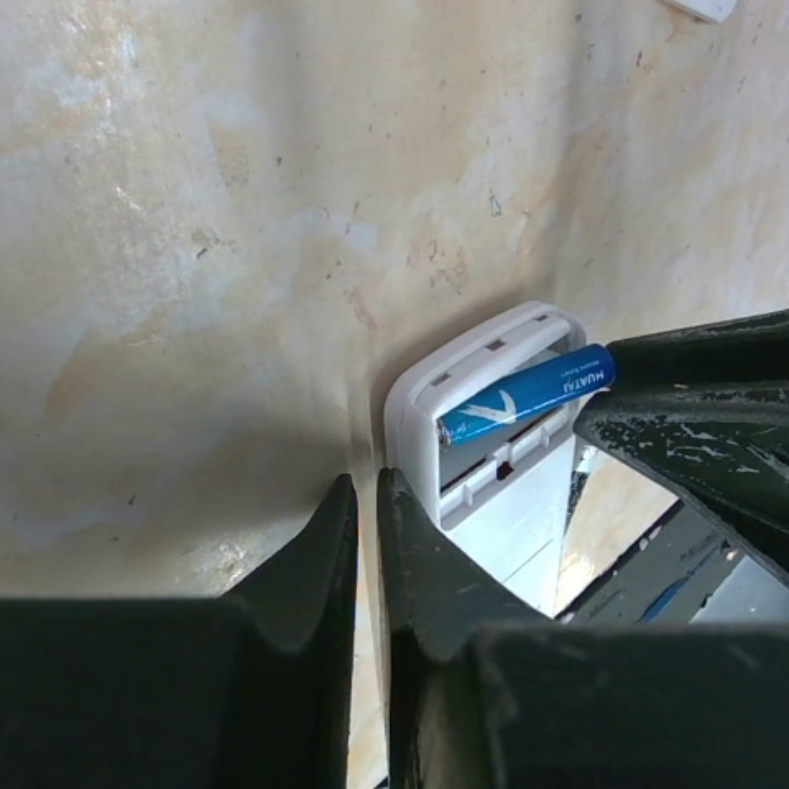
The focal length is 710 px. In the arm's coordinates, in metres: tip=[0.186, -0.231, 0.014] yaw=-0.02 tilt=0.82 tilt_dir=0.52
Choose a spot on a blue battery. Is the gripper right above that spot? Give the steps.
Blue battery: pixel (569, 377)
Where the gripper would land: (354, 477)
Error right in the image: about 0.044 m
Error up in the image: about 0.017 m
Image right, in the arm's axes = (cos(yaw), sin(yaw)) = (cos(-0.02), sin(-0.02)) = (1.000, -0.020)
Image up, in the arm's axes = (-sin(yaw), cos(yaw)) = (0.020, 1.000)
Move = error right * image right + error up * image up = 0.044 * (1.000, -0.020) + 0.017 * (0.020, 1.000) = (0.044, 0.016) m
Target = tip + move = (0.186, -0.231) + (0.044, 0.016) = (0.230, -0.215) m
Length of the move = sqrt(0.044^2 + 0.016^2) = 0.047 m
Lined up (within 0.02 m)? 0.047 >= 0.02, so no
